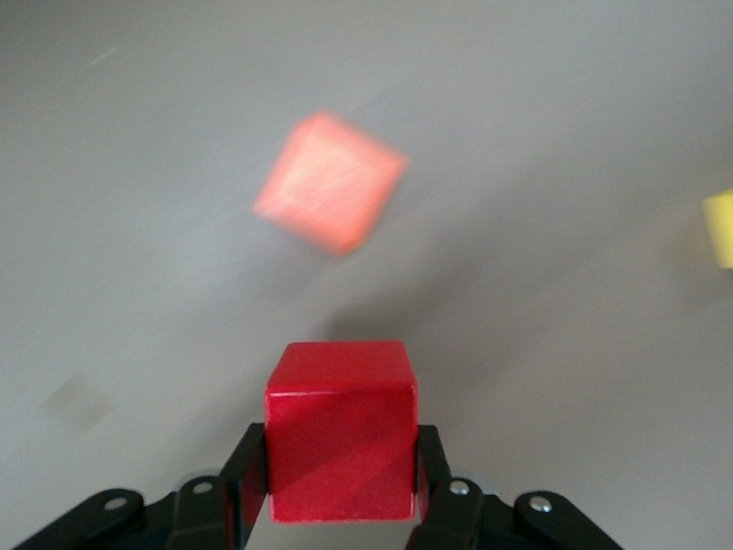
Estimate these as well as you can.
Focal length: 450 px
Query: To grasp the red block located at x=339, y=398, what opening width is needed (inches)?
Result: 1.9 in
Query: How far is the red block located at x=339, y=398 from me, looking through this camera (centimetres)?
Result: 13.7 cm
